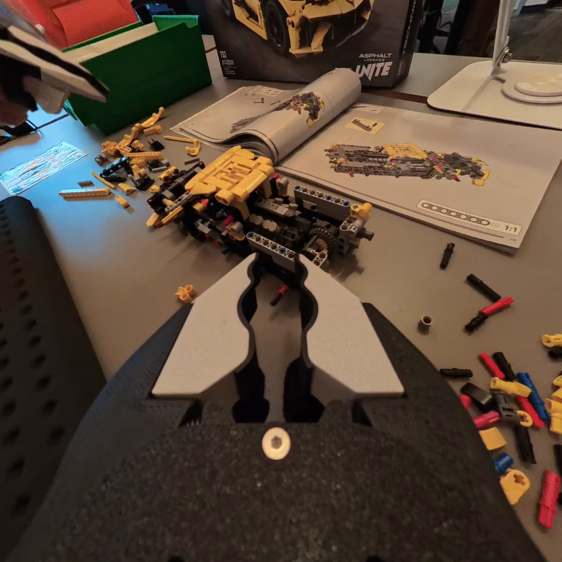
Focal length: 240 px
Can you measure point column 437, row 505 to point column 498, row 460? Measure in centimetres. Just the number. 12.6
Is point column 146, row 448 nearer the camera than point column 339, row 354, or is it the reverse? point column 146, row 448
Along the viewing direction, how far away is point column 519, row 18? Measure in centimetres. Just the number. 216.3
Compared with point column 437, row 505, is point column 106, row 128 closer to the camera? No
For this image, determine the depth of point column 498, row 460. Measure in centimetres. Just the number. 12.0
How much distance lies between point column 146, row 448 and point column 170, row 554, point to point? Measure in centimetres. Just the number. 1.8
If I'm looking through this camera, how far away is point column 170, row 554? Measure in centimetres. Just the number. 3.7
How far from point column 519, row 18 is point column 106, row 128? Measure in centimetres. Just the number. 371.2
